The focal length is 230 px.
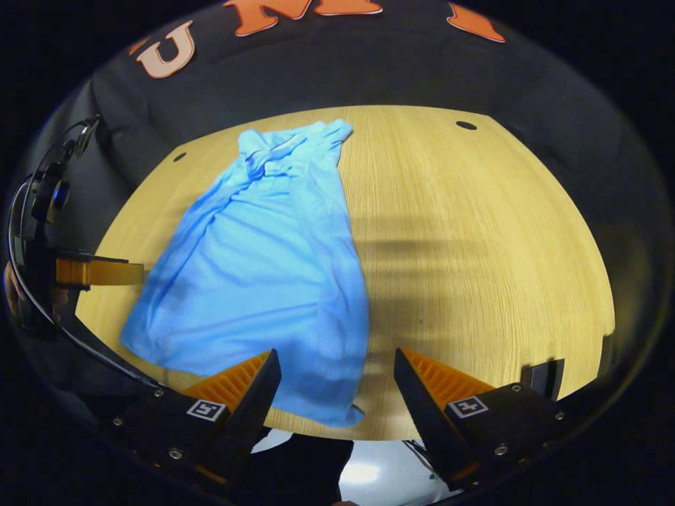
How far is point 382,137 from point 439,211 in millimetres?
231

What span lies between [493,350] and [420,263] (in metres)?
0.122

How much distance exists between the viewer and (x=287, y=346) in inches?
6.81

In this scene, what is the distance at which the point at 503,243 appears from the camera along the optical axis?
0.683 feet

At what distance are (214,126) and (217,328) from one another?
0.728 metres

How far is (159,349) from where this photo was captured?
0.174 m

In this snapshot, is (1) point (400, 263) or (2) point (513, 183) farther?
(2) point (513, 183)

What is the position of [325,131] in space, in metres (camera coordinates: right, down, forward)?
(-0.021, -0.268, 0.378)

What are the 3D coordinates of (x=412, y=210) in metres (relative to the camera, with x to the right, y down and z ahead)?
(0.088, -0.057, 0.251)

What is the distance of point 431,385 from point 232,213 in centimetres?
30.4

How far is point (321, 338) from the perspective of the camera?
17.3 centimetres

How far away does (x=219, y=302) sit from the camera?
0.205 m

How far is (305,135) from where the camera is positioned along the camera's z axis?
0.387 metres

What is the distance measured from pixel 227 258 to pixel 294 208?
104mm

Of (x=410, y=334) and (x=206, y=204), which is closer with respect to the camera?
(x=410, y=334)

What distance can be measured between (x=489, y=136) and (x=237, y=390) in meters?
0.607

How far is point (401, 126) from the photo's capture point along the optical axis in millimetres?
396

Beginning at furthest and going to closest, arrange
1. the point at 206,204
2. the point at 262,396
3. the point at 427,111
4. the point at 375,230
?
1. the point at 427,111
2. the point at 206,204
3. the point at 375,230
4. the point at 262,396

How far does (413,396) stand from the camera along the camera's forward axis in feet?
0.307

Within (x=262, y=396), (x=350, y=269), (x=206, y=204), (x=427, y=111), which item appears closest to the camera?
(x=262, y=396)

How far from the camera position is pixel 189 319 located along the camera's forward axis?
7.70 inches

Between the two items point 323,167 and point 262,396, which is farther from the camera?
point 323,167

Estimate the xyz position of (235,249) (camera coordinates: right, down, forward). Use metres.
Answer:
(-0.118, -0.005, 0.241)
